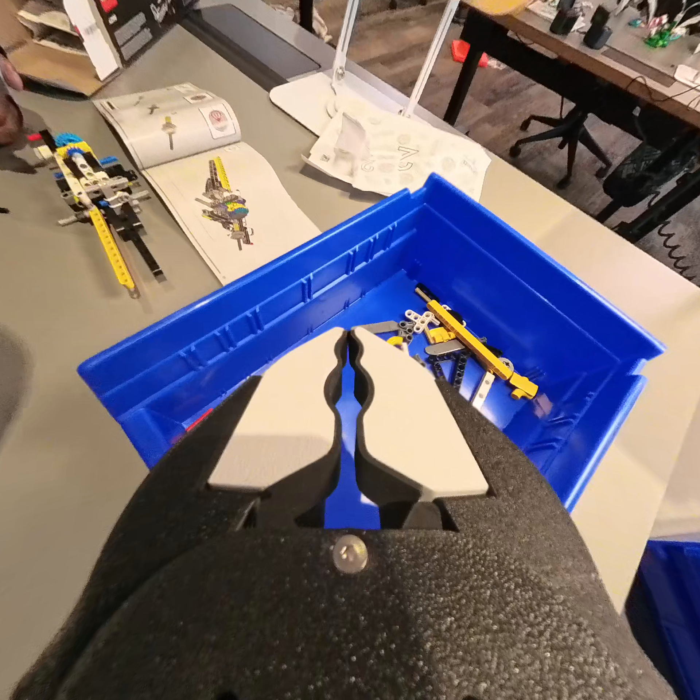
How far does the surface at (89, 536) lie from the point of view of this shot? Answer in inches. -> 7.7 inches
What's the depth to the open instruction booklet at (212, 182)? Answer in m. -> 0.326 metres
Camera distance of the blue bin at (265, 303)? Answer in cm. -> 19.7 centimetres
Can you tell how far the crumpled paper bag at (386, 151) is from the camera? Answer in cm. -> 39.7 centimetres
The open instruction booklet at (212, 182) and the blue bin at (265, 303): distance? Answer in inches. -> 8.8 inches
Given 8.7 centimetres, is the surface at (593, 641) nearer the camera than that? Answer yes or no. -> yes
